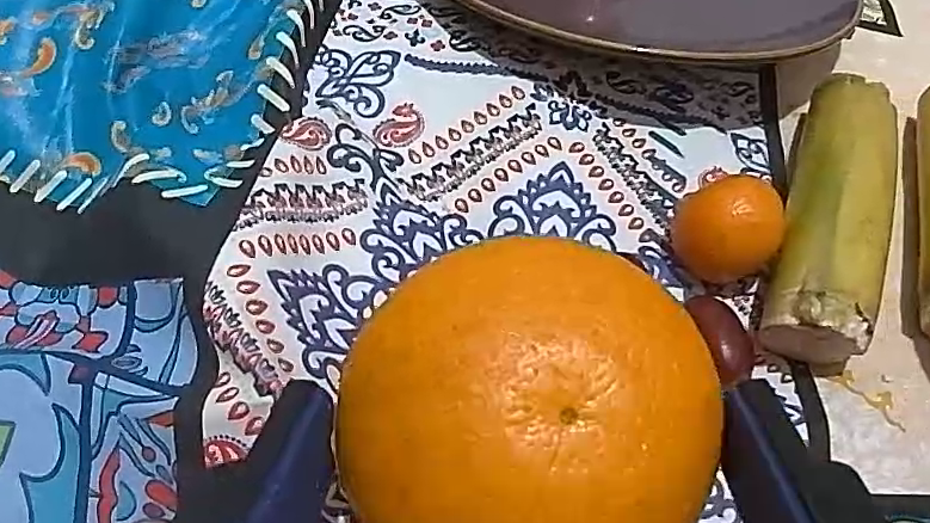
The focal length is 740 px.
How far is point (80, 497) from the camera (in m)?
0.14
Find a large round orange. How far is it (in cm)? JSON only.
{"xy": [527, 444], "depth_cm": 9.5}
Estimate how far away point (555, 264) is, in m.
0.11
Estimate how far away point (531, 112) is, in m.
0.24
